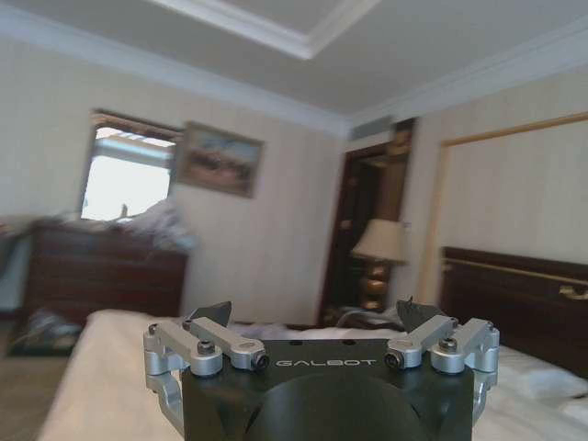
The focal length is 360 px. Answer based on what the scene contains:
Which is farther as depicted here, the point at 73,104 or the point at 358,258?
the point at 358,258

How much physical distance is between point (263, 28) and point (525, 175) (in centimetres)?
208.4

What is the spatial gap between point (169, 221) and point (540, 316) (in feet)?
8.671

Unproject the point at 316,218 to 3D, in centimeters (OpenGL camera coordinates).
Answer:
(23.3, 8.1, -409.4)

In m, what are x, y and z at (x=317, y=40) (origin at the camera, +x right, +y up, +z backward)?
(0.162, 1.390, -2.713)

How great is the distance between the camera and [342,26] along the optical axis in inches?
94.99

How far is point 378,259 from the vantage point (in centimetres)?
280.7

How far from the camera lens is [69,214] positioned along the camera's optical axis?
299.5 cm

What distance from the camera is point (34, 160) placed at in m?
3.002

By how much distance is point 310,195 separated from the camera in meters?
4.052

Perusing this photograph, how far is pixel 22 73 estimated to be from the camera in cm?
293.7

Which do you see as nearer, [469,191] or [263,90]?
[469,191]

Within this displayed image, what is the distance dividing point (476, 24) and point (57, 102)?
323.3cm

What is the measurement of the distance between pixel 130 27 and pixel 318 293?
3.117 meters

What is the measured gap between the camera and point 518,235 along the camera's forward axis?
2.127 metres

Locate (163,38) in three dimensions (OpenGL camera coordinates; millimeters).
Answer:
(-1082, 1526, -2926)

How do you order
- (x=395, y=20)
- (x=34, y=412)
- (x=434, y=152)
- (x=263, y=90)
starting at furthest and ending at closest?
(x=263, y=90) → (x=434, y=152) → (x=395, y=20) → (x=34, y=412)

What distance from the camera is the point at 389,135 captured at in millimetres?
3437

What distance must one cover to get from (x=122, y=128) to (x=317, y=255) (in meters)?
2.351

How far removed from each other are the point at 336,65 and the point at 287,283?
2.253 metres

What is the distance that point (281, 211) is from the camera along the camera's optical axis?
3924 mm

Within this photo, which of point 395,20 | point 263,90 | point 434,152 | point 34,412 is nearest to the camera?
point 34,412

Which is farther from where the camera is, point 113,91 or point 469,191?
point 113,91
